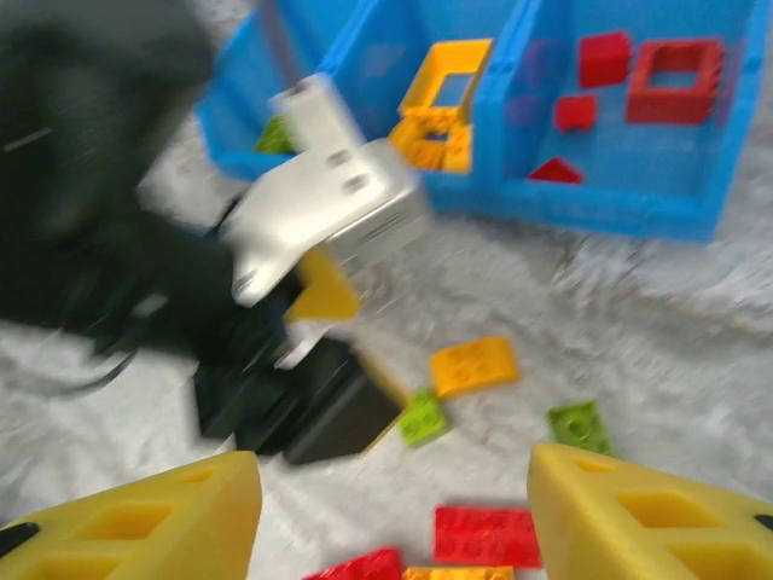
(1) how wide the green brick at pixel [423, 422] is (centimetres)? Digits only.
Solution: 3.2
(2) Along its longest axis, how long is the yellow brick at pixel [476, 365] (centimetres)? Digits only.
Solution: 5.8
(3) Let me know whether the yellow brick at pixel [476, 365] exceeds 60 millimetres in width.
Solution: No.
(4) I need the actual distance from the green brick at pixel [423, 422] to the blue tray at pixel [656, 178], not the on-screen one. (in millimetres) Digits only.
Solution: 265
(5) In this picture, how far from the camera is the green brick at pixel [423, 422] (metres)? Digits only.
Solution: 0.326
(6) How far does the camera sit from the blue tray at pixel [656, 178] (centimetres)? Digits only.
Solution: 37.1
